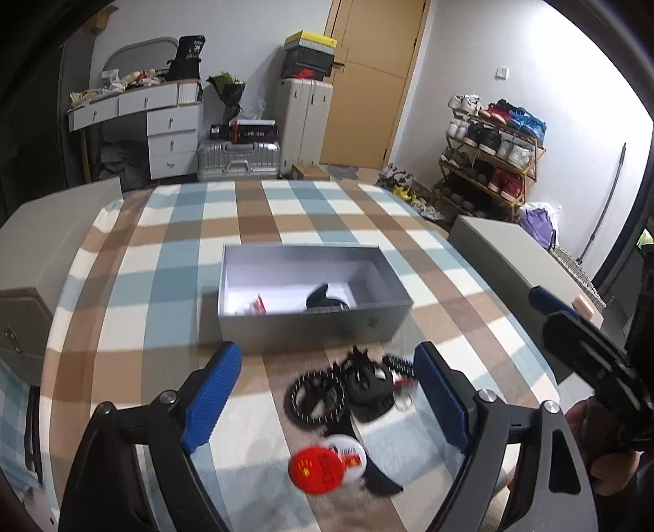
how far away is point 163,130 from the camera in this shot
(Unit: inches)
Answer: 42.6 inches.
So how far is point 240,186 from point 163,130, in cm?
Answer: 119.8 centimetres.
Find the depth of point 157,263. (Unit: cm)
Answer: 29.6 centimetres.
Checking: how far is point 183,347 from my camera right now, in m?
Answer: 0.219 metres.
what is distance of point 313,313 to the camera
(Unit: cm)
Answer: 20.8 centimetres.
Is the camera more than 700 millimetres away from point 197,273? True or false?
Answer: False.
